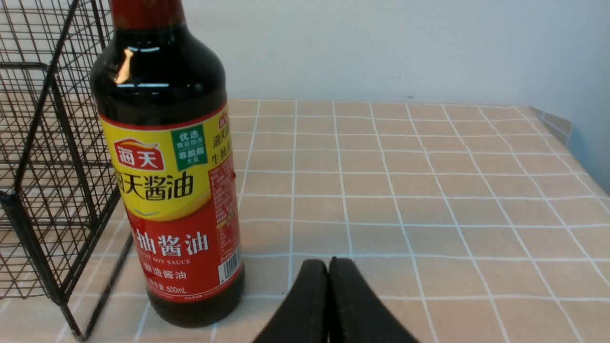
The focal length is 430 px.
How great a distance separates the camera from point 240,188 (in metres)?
0.426

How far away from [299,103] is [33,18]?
35.0cm

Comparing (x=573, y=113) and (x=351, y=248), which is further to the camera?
(x=573, y=113)

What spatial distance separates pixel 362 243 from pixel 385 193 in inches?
3.13

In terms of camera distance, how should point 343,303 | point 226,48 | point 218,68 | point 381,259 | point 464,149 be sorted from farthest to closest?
point 226,48 → point 464,149 → point 381,259 → point 218,68 → point 343,303

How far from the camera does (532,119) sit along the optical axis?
22.64 inches

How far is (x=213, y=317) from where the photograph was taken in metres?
0.284

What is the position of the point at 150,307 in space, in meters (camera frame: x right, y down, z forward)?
(-0.114, 0.090, 0.303)

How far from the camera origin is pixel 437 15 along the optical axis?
0.547 m

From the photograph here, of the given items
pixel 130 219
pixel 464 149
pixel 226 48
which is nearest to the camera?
pixel 130 219

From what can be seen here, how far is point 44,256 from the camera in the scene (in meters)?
0.245

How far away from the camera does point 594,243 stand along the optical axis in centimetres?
37.3

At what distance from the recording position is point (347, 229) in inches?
14.97

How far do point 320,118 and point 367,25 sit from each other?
0.132 m

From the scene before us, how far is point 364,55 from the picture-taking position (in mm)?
577

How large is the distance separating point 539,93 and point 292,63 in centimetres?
34.8

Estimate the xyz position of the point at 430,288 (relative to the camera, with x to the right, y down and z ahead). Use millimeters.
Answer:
(87, 82, 325)

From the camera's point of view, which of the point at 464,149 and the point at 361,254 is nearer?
the point at 361,254

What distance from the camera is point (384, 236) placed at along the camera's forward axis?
374 mm

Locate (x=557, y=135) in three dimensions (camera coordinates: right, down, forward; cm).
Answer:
(35.5, -6.5, 63.4)

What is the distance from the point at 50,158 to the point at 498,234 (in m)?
0.454

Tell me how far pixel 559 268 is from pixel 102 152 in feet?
1.469

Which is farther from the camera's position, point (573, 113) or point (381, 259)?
point (573, 113)
